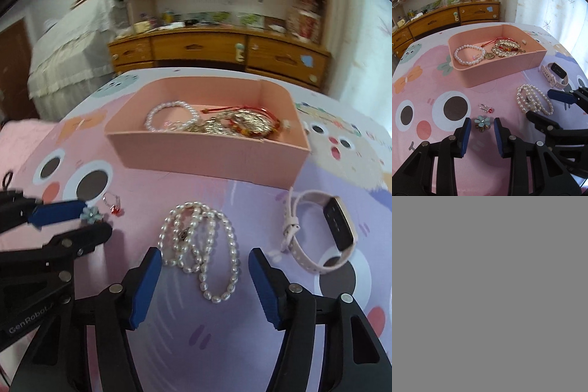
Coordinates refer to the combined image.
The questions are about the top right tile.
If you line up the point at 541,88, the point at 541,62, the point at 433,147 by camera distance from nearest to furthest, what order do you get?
the point at 433,147
the point at 541,88
the point at 541,62

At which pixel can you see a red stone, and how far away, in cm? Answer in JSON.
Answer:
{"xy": [490, 110], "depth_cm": 13.6}

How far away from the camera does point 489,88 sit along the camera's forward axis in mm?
156

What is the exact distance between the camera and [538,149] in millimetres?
61

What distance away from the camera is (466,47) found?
204 millimetres

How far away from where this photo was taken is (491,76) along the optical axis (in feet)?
0.498

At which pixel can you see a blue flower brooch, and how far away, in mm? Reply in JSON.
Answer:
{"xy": [482, 123], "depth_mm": 125}

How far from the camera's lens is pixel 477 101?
0.477ft

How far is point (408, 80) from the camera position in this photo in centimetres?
16.2

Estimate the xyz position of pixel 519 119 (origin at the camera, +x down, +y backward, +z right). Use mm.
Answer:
(33, -135, 46)

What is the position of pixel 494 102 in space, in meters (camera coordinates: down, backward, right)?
(0.006, -0.146, 0.007)

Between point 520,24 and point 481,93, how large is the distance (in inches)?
15.42

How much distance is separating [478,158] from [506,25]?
0.293m

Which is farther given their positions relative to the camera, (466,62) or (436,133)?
(466,62)

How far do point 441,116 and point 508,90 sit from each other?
11.8 cm

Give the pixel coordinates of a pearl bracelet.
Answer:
(468, 54)

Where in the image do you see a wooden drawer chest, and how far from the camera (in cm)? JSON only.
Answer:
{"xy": [449, 19], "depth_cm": 50.8}

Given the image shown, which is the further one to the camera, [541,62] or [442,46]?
[442,46]

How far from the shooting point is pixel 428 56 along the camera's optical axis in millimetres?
198

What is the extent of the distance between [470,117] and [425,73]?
0.493 ft

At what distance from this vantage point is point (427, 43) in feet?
0.763

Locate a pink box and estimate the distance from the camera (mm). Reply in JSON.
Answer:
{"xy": [497, 49], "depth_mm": 186}
